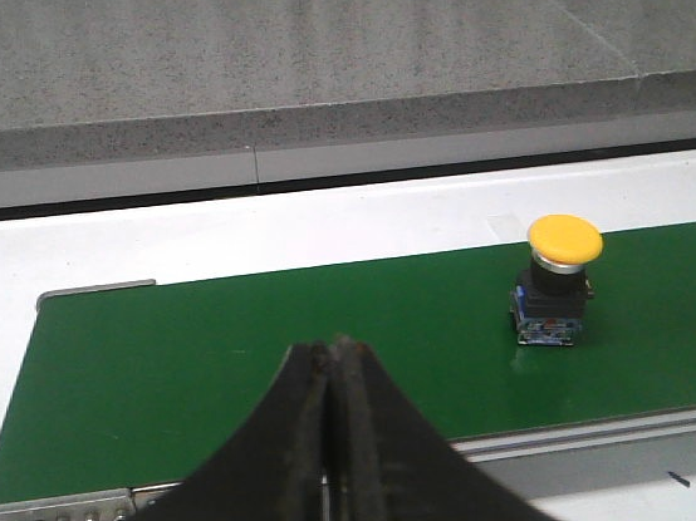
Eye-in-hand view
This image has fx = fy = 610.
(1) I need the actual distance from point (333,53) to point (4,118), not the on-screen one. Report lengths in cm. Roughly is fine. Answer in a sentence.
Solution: The distance of point (333,53) from point (4,118) is about 33 centimeters.
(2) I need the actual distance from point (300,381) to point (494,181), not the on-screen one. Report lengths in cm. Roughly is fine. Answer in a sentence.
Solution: The distance of point (300,381) from point (494,181) is about 57 centimeters.
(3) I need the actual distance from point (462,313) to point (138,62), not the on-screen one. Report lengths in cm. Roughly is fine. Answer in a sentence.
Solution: The distance of point (462,313) from point (138,62) is about 45 centimeters.
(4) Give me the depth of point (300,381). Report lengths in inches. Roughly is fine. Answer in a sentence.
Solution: The camera sees point (300,381) at a depth of 4 inches.
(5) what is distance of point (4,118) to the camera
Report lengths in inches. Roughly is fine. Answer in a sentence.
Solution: The depth of point (4,118) is 21 inches.
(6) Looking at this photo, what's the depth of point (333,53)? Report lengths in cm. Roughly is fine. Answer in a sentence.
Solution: The estimated depth of point (333,53) from the camera is 65 centimeters.
